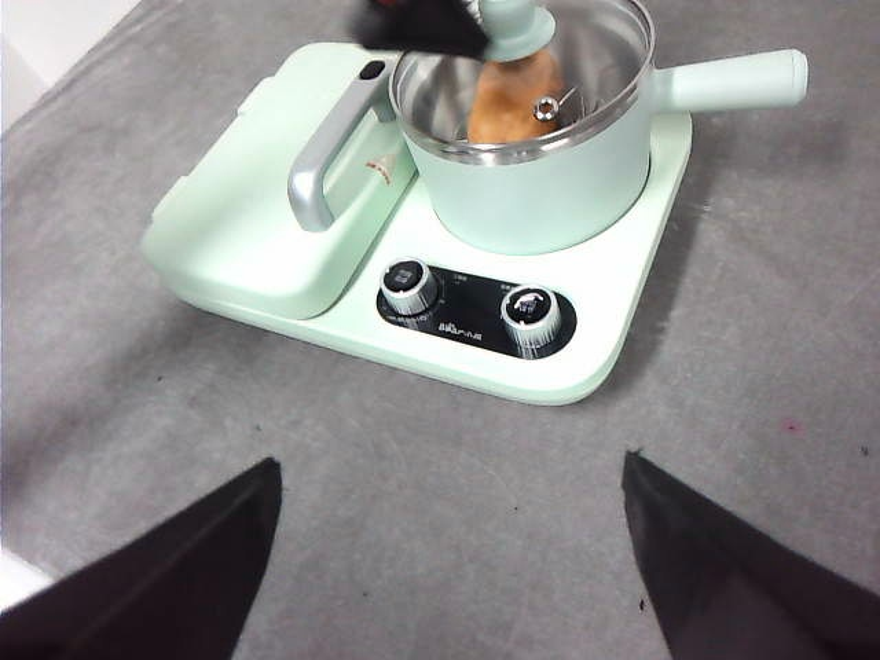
For the fingers to point straight at the potato at (x=512, y=98), how much horizontal and vertical travel is needed, in centimetres? -> 3.5cm to the right, 6.6cm up.
